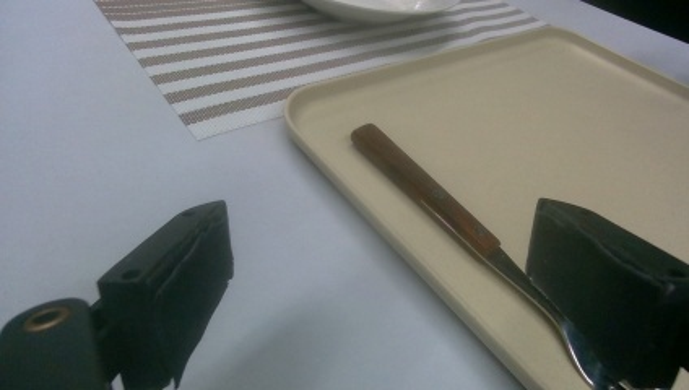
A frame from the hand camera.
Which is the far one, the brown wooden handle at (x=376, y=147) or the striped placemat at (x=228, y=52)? The striped placemat
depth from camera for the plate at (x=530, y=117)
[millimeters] 273 millimeters
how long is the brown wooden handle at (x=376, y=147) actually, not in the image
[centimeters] 9.9 centimeters
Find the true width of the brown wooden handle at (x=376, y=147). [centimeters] 1.5 centimeters
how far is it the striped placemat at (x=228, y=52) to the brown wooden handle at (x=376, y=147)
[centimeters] 14.4 centimeters
